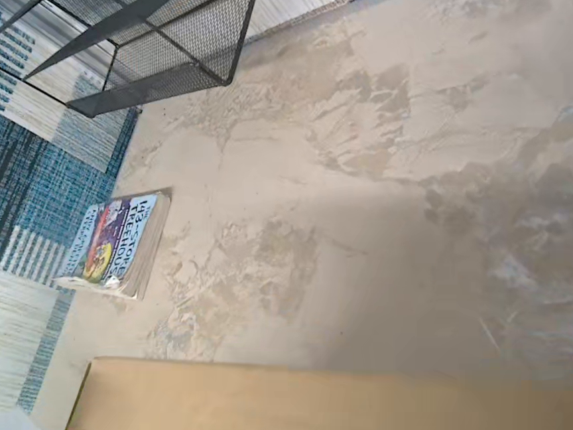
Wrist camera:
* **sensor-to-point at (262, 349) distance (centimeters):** 38.9
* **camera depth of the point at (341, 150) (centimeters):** 42.3
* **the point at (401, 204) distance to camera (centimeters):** 36.4
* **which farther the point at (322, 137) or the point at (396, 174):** point at (322, 137)
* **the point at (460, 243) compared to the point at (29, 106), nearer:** point at (460, 243)
